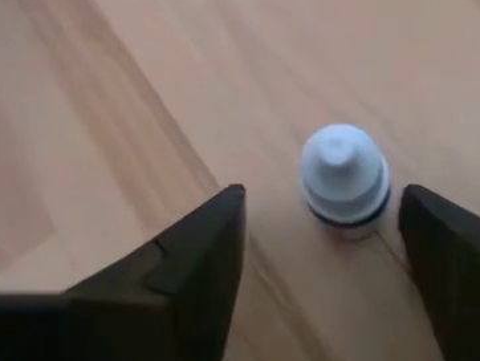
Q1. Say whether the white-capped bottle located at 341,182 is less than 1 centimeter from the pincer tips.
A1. No

